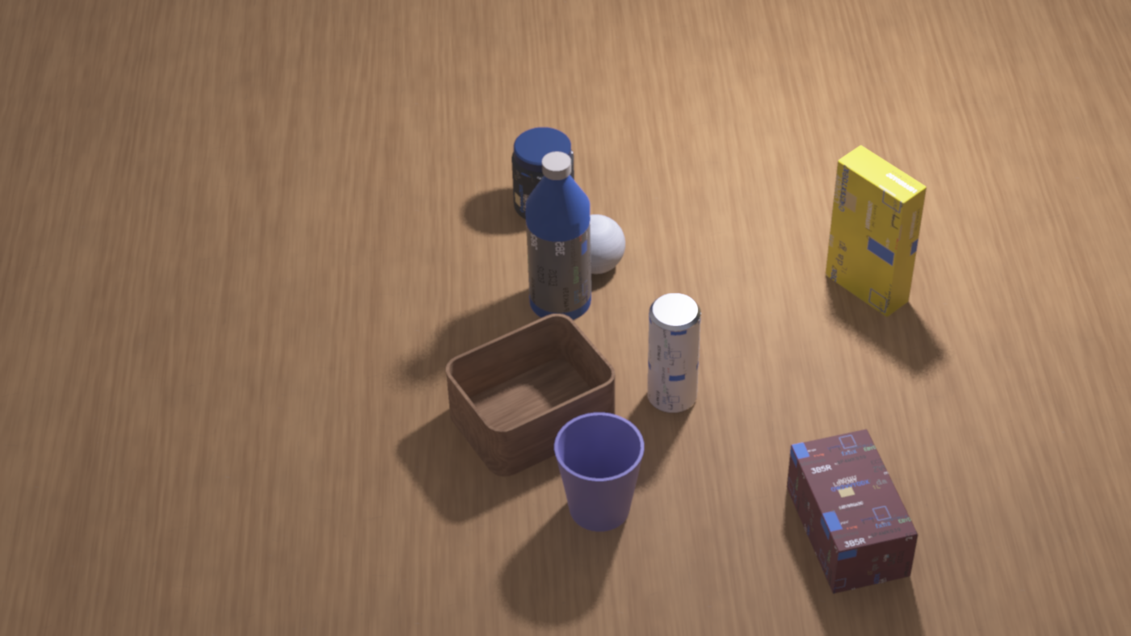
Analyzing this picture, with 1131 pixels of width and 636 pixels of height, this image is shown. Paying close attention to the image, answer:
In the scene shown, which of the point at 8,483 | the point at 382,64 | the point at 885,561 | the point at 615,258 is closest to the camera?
the point at 885,561

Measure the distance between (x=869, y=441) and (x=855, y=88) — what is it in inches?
25.27

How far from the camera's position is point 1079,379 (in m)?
2.075

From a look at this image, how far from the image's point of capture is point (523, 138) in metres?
2.219

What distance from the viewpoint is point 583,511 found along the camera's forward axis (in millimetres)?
1919

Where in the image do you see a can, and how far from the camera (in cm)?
(673,353), 198.0 cm

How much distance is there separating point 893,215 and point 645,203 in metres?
0.347

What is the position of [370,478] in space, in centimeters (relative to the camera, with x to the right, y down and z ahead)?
(-20.1, 16.5, 199.7)

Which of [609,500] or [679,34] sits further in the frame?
[679,34]

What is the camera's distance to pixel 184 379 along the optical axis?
82.58 inches

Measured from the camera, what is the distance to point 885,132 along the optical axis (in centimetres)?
236.1

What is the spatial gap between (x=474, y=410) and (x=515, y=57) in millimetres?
666

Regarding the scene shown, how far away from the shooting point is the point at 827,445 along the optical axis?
192.9 centimetres

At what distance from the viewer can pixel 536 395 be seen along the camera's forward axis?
6.786ft

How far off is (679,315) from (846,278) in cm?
28.4

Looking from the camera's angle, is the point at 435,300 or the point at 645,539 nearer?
the point at 645,539

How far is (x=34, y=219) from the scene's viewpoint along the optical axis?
2.280 metres

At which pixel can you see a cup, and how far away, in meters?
[599,458], 1.959 meters

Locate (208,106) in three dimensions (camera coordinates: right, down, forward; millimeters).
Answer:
(-445, -264, 2418)
